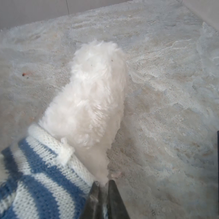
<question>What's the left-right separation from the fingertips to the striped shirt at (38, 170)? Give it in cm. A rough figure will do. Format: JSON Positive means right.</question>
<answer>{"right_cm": -4}</answer>
